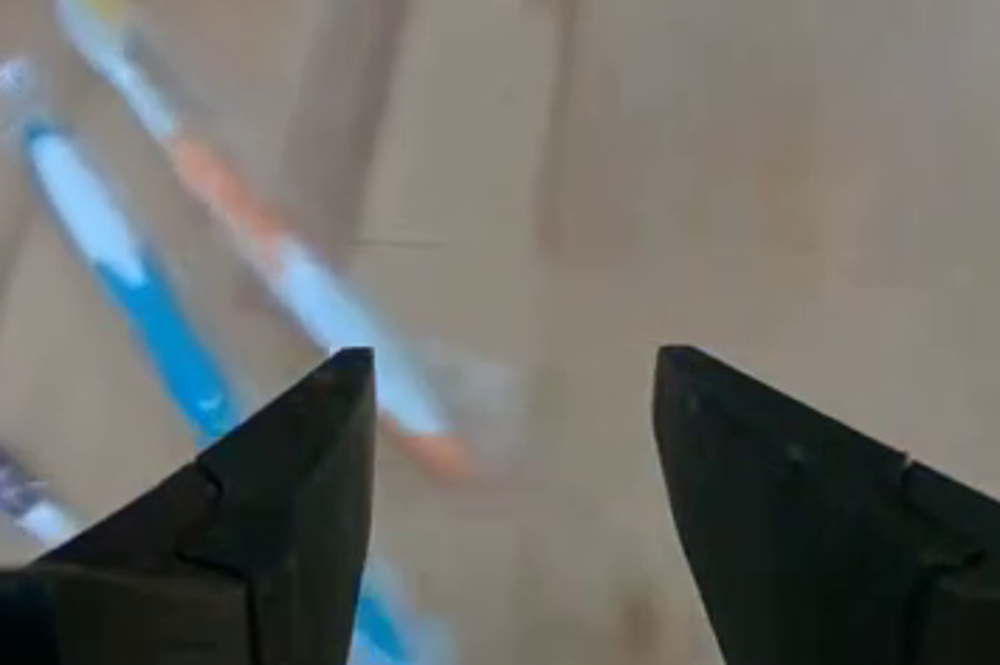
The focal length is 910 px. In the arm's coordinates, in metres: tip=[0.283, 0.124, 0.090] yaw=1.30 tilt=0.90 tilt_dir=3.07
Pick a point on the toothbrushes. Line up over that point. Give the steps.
Toothbrushes: at (150, 322)
Spot straight below the gripper: (579, 526)
Gap right in the image ≈ -0.099 m
Gap up in the image ≈ 0.050 m
Image right, in the arm's axes = (cos(yaw), sin(yaw)) = (cos(1.30), sin(1.30)) = (0.267, 0.964)
Image up, in the arm's axes = (-sin(yaw), cos(yaw)) = (-0.964, 0.267)
Move = gap right * image right + gap up * image up = -0.099 * (0.267, 0.964) + 0.050 * (-0.964, 0.267) = (-0.075, -0.082) m
New position = tip + move = (0.283, 0.124) + (-0.075, -0.082) = (0.208, 0.042) m
Length of the move = sqrt((-0.075)^2 + (-0.082)^2) = 0.111 m
Lined up before moving (within 0.02 m)? 0.111 >= 0.02, so no
